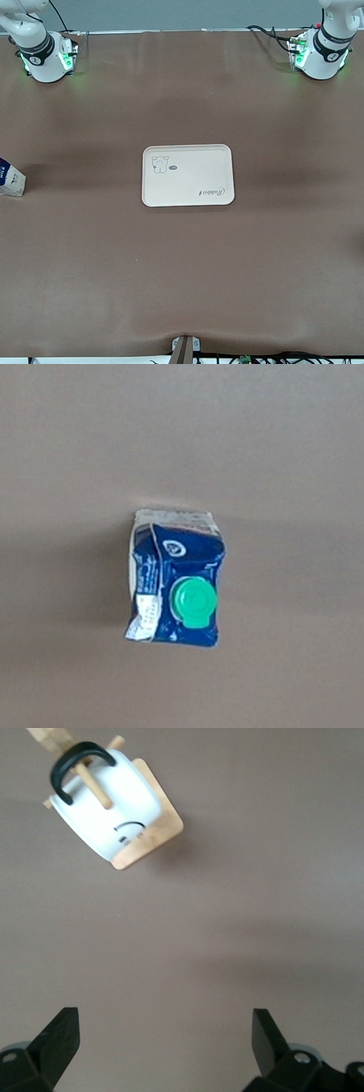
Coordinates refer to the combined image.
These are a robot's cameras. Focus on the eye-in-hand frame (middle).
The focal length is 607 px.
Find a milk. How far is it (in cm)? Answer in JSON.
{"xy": [175, 599], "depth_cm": 41.8}
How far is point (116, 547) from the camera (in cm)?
61.5
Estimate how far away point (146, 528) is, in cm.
46.2
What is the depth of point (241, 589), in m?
0.620
